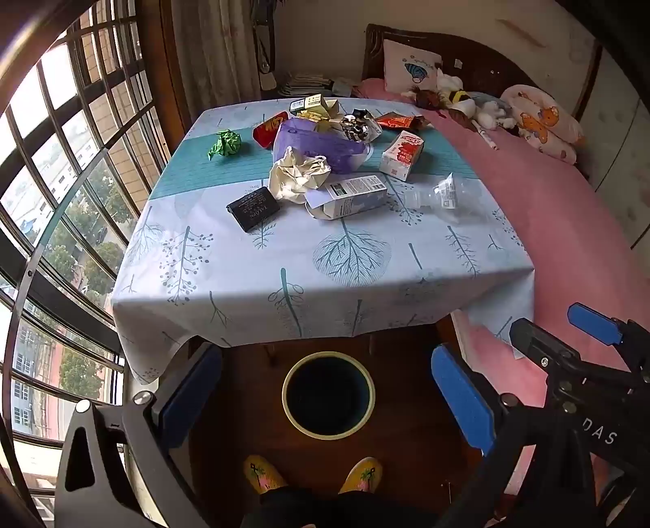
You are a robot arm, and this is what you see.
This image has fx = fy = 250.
The image puts the point at x=193, y=180 at a depth of 39.1 centimetres.
The distance between the lens and the point at x=153, y=342 is 34.4 centimetres.
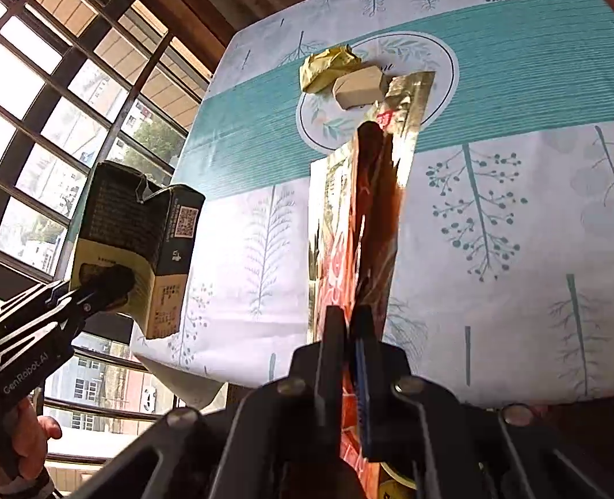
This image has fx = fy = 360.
The image puts the point at x=609, y=34 at a depth of 22.1 centimetres.
The distance between the lens and the point at x=289, y=332 is 31.1 centimetres.
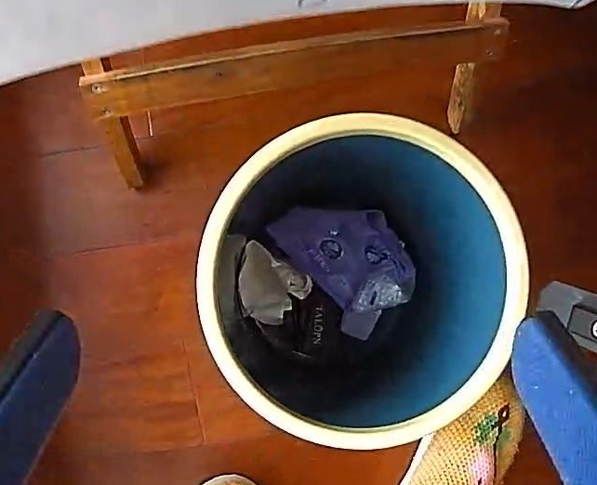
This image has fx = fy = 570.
The image puts the point at x=179, y=295 at a depth of 64.0 centimetres.
The distance between the lens and the point at x=240, y=340 is 44.8 centimetres.
